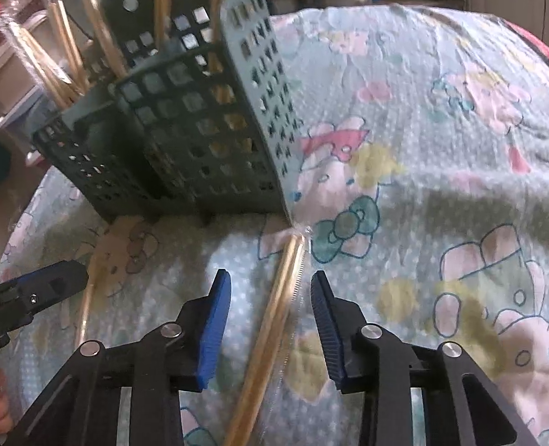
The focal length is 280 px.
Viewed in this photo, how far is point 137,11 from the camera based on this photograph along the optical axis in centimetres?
12.2

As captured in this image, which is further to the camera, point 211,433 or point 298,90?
point 298,90

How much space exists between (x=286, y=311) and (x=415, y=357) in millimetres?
72

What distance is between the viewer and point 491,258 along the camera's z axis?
4.37 inches

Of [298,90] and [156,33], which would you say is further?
[298,90]

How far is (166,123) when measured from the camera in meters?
0.117

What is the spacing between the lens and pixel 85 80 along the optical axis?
0.164 metres

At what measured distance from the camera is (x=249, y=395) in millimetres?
111

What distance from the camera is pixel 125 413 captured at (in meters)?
0.115

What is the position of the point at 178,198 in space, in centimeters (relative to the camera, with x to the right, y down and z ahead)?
(-6.3, -1.6, 17.2)

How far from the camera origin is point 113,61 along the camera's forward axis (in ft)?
0.446

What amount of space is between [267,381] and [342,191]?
109mm

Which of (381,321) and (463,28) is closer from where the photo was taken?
(381,321)

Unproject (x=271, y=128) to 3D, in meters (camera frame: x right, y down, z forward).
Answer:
(-0.001, -0.046, 0.128)

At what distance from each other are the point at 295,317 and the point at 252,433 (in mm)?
62

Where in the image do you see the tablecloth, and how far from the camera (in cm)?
(475, 104), 17.1 cm

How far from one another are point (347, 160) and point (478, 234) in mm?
94

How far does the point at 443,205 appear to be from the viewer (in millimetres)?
130
